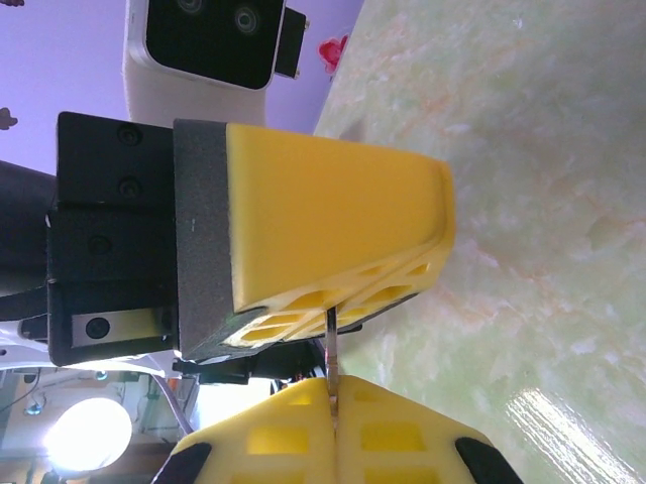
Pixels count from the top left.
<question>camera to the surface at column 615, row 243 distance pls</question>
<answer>Depth: 21.4 centimetres.</answer>
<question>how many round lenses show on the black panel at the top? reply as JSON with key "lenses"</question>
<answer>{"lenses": 2}</answer>
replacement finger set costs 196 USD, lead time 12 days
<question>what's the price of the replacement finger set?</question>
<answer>196 USD</answer>
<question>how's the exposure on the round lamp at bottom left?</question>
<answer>overexposed, blown out to white</answer>
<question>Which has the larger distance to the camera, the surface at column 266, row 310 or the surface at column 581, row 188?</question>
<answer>The surface at column 581, row 188 is further.</answer>
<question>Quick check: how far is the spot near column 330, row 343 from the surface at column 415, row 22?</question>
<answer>Approximately 43.7 centimetres.</answer>
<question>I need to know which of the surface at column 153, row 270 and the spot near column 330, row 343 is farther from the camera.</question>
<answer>I think the surface at column 153, row 270.</answer>
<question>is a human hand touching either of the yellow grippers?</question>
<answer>No, there's no human hand on either gripper.</answer>
